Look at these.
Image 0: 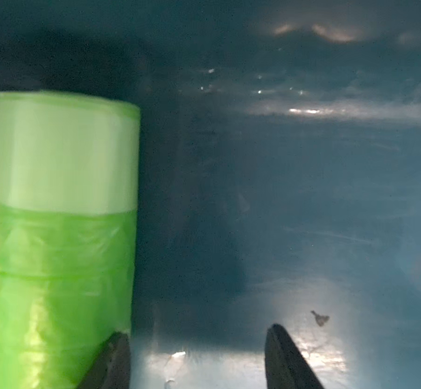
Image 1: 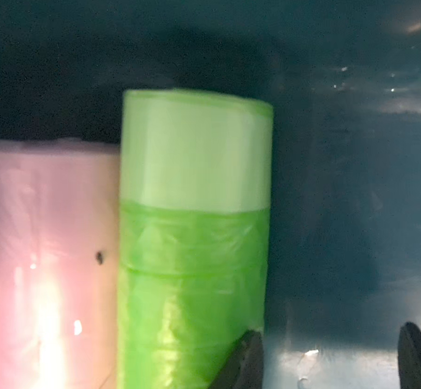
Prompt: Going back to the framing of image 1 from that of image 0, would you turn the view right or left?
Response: left

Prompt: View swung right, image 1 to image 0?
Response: yes

